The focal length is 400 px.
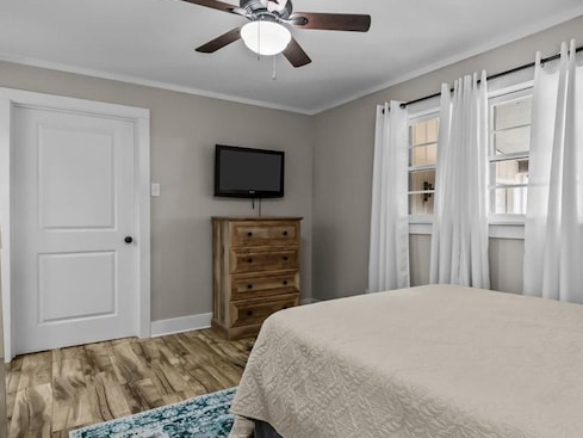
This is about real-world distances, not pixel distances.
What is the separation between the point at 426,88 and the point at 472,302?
193 centimetres

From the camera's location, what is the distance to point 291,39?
217cm

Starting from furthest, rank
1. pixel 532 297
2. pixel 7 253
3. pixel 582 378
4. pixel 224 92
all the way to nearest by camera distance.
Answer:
1. pixel 224 92
2. pixel 7 253
3. pixel 532 297
4. pixel 582 378

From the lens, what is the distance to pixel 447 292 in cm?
230

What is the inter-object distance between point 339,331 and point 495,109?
85.2 inches

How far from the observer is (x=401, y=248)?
3301 mm

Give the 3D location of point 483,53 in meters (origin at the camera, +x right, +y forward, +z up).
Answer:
(1.38, 2.76, 1.19)

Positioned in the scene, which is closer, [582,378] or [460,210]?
[582,378]

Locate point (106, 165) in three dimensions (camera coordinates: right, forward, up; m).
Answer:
(-1.60, 3.62, 0.46)

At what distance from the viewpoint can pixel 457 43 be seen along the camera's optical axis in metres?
2.76

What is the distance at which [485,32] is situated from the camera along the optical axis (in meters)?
2.58

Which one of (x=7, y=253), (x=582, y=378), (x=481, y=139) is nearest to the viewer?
(x=582, y=378)

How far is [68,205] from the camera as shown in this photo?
3.49 meters

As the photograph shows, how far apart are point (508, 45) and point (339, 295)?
2.74m

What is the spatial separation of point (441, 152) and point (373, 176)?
72 cm

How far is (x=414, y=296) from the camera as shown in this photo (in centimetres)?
220

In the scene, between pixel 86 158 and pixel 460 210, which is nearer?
pixel 460 210

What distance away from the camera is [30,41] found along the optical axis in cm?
297

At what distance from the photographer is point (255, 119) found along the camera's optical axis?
429 centimetres

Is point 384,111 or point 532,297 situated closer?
point 532,297

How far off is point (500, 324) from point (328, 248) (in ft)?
9.19

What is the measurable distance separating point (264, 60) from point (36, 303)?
106 inches

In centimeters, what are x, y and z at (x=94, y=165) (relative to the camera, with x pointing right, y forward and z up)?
(-168, 358, 46)
